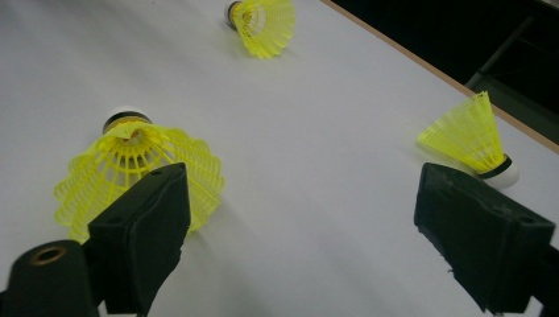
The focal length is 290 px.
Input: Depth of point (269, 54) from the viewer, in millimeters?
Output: 301mm
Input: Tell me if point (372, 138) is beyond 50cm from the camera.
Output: no
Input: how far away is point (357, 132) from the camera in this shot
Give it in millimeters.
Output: 253mm
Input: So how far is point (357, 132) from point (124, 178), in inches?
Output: 7.3in
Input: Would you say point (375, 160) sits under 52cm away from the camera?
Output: yes
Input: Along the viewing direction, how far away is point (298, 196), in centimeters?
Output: 18.5cm
